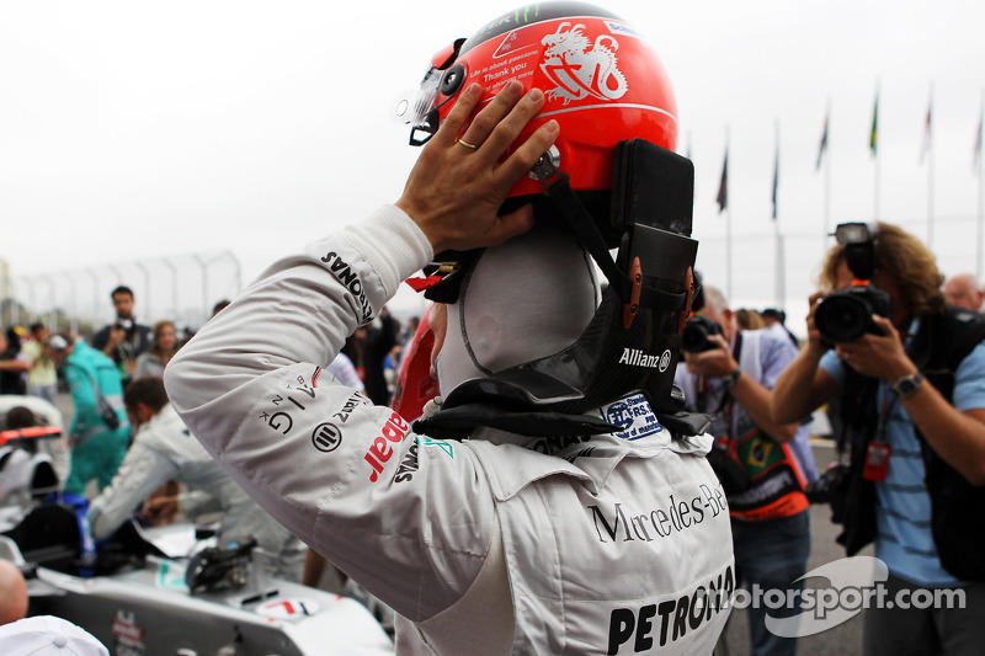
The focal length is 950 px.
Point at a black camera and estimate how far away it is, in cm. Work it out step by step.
Pixel: (856, 297)
Edge pixels: (845, 342), (864, 224)
Span in pixels = sqrt((864 - 845)**2 + (342 - 224)**2) = 120 px
Actual span ~ 23.6 cm
Distance = focal length * actual span / span in pixels = 950 * 23.6 / 120 = 186.8 cm
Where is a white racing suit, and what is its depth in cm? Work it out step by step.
Pixel: (456, 497)
Edge pixels: (200, 335), (717, 630)
Span in pixels = sqrt((717 - 200)**2 + (630 - 335)**2) = 595 px
Actual span ~ 71.0 cm
Distance = focal length * actual span / span in pixels = 950 * 71.0 / 595 = 113.4 cm
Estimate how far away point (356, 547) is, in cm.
110.5
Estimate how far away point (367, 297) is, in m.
1.177
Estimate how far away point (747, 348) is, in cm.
251.1
